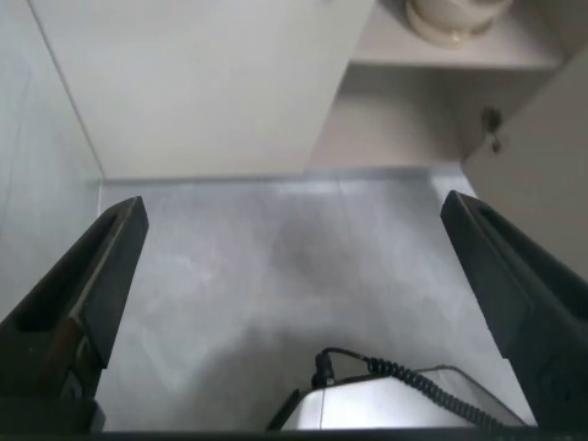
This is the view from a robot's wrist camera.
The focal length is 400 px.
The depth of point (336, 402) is 52.3cm.
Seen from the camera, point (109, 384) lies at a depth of 67.0cm.
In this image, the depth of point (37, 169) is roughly 46.4cm.
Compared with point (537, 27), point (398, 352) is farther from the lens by 12.0cm.
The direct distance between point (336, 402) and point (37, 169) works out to 47.7cm.
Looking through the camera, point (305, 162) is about 77.2cm away.
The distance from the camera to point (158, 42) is 46.2cm.
